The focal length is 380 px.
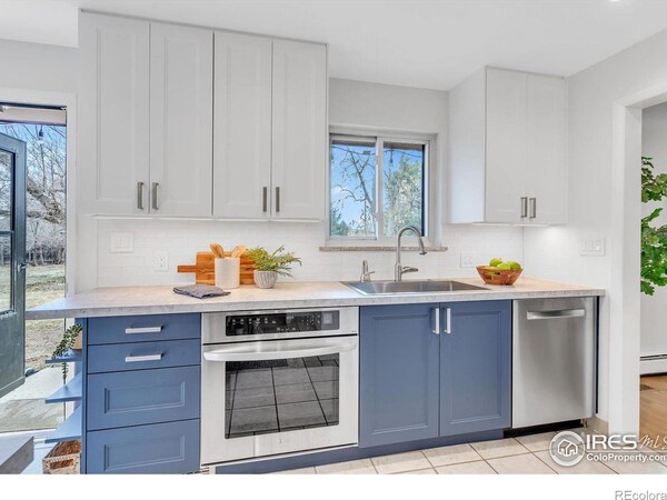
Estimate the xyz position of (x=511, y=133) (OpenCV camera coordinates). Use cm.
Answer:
(121, -79, 261)

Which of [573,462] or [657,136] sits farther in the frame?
[657,136]

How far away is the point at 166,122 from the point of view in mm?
2088

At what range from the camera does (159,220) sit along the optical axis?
93.8 inches

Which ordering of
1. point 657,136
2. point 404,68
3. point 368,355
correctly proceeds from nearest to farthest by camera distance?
point 368,355 → point 404,68 → point 657,136

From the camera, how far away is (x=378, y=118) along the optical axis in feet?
9.31

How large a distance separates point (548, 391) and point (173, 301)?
2191mm

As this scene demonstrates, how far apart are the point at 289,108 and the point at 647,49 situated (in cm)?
207

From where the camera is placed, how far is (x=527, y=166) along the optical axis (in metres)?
2.64

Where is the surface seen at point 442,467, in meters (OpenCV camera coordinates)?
(0.58, 1.15, 2.04)

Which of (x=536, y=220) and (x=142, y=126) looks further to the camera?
(x=536, y=220)

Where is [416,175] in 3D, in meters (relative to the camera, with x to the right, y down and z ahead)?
(0.66, -0.60, 3.06)

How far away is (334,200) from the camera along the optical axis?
2.89 m

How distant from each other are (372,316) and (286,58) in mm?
1571

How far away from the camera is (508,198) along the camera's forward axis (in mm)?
2610

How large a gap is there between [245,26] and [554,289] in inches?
92.8

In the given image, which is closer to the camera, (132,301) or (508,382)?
(132,301)

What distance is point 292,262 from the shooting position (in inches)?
102

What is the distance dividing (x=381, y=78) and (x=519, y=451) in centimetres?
256

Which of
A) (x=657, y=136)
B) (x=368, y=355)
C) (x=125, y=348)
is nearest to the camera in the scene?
(x=125, y=348)

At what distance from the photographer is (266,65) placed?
2225 mm

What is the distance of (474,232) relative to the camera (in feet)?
9.88

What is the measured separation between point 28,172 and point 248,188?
1.54 metres
